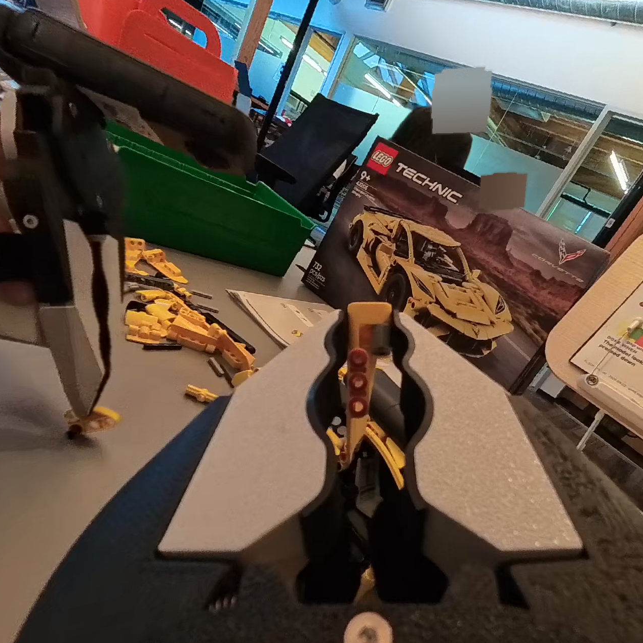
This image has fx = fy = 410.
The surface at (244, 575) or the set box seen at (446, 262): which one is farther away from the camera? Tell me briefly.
The set box seen at (446, 262).
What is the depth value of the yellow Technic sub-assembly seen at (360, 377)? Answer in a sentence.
I'd say 136 mm.
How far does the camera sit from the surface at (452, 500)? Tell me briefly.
Estimated at 66 mm.
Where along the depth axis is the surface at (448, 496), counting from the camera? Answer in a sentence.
I'd estimate 66 mm.
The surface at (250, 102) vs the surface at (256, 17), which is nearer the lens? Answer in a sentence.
That's the surface at (250, 102).
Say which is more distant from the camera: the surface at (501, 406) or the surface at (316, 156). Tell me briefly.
Looks like the surface at (316, 156).
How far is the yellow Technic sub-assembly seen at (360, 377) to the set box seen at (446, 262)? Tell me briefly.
Roughly 478 mm.
